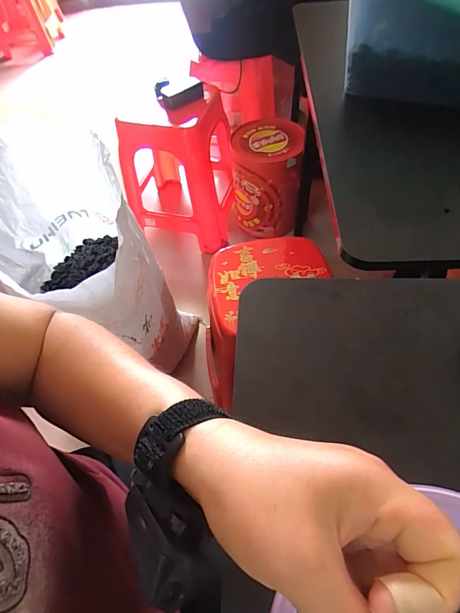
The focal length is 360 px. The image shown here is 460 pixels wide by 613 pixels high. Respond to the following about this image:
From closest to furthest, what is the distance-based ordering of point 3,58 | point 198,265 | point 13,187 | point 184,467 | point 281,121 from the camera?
point 184,467, point 13,187, point 281,121, point 198,265, point 3,58

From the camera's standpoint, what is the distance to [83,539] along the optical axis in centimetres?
22.5

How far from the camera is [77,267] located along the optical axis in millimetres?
830

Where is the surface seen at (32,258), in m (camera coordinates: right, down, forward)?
(-0.420, -0.103, 0.771)

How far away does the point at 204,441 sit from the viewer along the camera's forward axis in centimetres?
18.6

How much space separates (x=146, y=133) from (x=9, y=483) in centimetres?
103.1

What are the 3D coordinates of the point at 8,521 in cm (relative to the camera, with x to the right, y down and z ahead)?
(-11.3, 11.0, 18.4)

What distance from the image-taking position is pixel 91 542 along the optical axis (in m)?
0.231

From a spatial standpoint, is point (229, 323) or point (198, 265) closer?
point (229, 323)

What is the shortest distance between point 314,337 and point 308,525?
20.8cm

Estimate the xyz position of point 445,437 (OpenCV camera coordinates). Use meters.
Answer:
(0.177, 0.107, 0.296)

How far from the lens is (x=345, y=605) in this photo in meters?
0.138

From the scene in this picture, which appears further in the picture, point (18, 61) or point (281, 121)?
point (18, 61)

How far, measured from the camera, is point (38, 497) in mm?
207

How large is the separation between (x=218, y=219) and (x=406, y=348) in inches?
42.96

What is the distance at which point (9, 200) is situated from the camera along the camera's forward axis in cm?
67.0

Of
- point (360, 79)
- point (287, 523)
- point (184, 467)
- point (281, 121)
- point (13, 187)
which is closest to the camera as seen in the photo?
point (287, 523)

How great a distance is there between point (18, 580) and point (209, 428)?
0.116 m

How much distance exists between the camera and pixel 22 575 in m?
0.180

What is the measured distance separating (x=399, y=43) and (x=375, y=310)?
0.438m

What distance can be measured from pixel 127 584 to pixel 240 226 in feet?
3.985

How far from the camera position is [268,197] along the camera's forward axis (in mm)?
1197

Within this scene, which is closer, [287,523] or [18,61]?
[287,523]
